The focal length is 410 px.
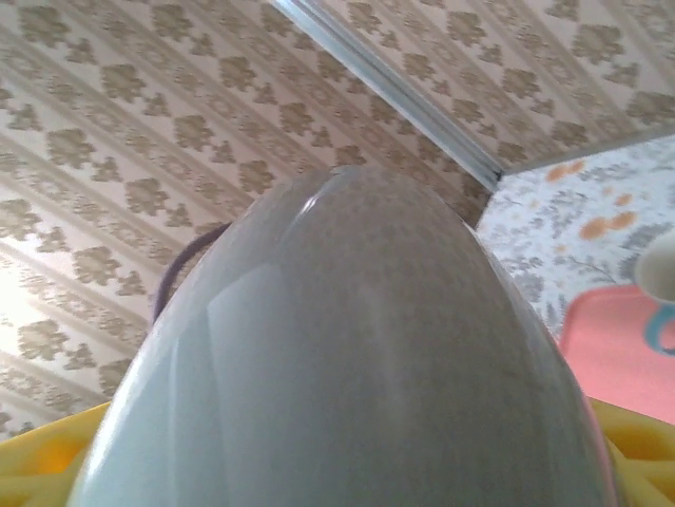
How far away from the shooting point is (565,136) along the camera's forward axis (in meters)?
0.75

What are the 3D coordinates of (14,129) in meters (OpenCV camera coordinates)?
(-0.513, -0.194, 0.639)

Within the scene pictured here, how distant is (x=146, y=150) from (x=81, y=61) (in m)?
0.17

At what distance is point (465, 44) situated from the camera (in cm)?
68.6

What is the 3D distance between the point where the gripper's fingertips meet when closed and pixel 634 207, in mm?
620

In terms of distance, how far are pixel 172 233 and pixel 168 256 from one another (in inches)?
1.55

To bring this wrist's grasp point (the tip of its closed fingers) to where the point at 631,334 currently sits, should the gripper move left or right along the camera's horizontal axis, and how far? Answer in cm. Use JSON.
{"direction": "right", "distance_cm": 32.7}

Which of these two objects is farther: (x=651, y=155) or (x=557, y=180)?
(x=557, y=180)

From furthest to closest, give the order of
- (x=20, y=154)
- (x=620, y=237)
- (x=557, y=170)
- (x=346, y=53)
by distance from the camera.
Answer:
(x=346, y=53) → (x=557, y=170) → (x=20, y=154) → (x=620, y=237)

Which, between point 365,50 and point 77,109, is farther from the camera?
point 365,50

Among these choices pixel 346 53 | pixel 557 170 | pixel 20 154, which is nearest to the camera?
pixel 20 154

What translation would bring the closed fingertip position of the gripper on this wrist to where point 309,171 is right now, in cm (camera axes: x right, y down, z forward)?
(-6.2, -19.4, 70.9)

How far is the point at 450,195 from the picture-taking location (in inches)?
36.38

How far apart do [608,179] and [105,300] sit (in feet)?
2.71

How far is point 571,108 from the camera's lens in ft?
2.25

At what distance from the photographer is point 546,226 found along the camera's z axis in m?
0.68

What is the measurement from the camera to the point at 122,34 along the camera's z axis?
0.69 metres

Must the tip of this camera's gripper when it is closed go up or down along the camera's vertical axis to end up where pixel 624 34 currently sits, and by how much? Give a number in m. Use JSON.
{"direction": "up", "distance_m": 0.322}

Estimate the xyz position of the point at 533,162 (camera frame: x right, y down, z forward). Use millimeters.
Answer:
(394, -186, 838)

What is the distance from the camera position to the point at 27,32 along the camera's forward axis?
2.121ft

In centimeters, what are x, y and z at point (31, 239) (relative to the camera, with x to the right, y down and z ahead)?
(-49.2, -2.2, 64.7)

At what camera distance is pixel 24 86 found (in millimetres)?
645

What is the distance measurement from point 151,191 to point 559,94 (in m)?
0.71

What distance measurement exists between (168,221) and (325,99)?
0.38m

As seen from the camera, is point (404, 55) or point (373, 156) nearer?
point (404, 55)

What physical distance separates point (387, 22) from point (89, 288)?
2.262 ft

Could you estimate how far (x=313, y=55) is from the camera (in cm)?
81.3
